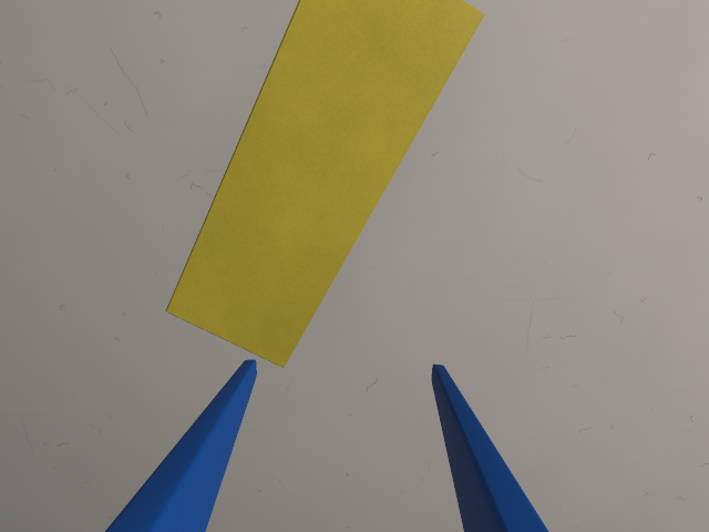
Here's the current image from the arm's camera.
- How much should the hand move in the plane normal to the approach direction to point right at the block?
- You'd go 1.2cm to the left and 5.1cm up.
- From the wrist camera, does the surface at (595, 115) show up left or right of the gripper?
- Going by the photo, right.
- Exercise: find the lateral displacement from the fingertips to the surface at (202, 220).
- 7.7cm to the left, approximately.
